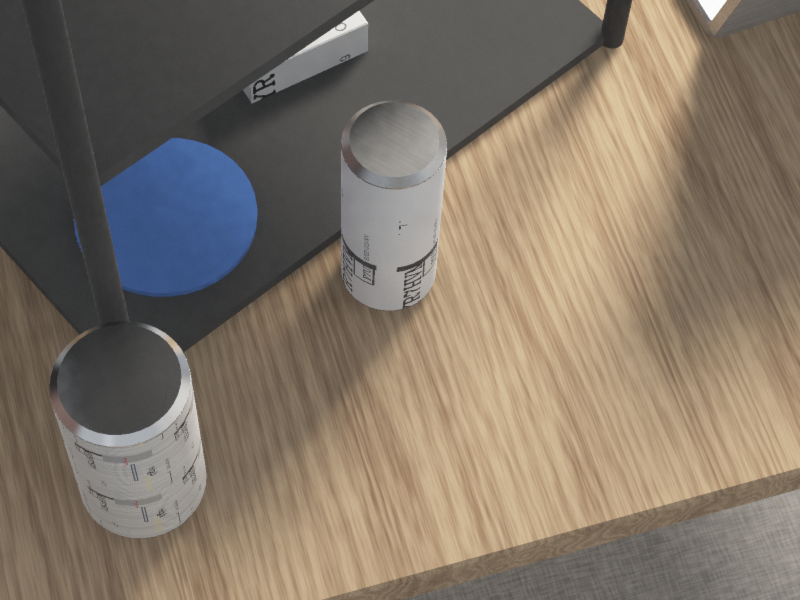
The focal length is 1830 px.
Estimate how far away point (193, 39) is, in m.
0.851
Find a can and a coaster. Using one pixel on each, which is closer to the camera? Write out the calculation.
Can: at (391, 203), depth ≈ 91.6 cm
Coaster: at (179, 219), depth ≈ 102.9 cm
Comparison: 91.6 < 102.9
Closer: can
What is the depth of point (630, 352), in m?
1.010
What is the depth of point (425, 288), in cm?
101.0
